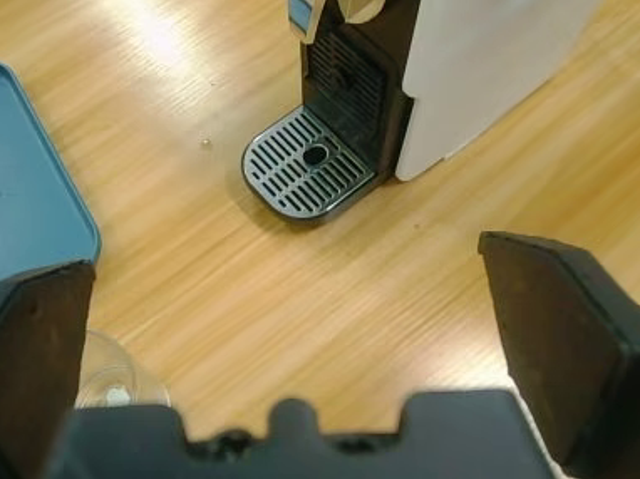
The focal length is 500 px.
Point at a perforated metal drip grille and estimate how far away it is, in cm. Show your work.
Location: (299, 164)
Endpoints: (268, 202), (335, 136)
Apparent size = sqrt((335 - 268)**2 + (202 - 136)**2) = 94 px
Actual size ~ 7.3 cm
Distance from the camera = focal length * actual size / apparent size = 500 * 7.3 / 94 = 38.8 cm
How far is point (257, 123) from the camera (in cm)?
40.8
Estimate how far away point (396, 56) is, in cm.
26.5
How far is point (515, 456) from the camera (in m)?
0.051
